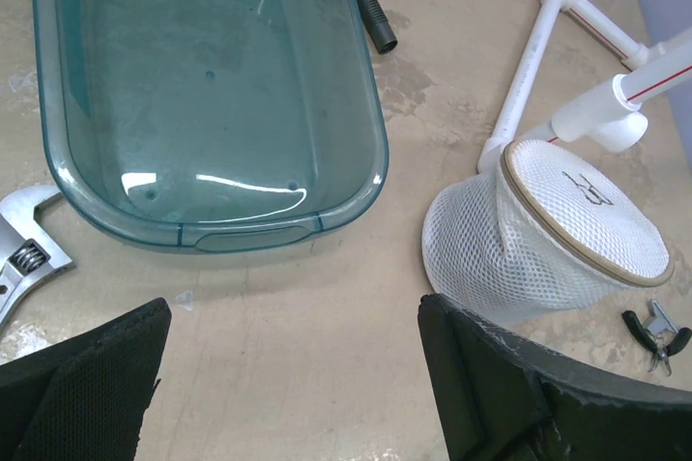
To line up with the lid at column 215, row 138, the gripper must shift left.
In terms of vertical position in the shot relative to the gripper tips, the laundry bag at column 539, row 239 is further up.
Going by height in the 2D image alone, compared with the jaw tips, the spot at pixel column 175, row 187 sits higher.
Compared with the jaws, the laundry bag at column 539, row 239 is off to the right.
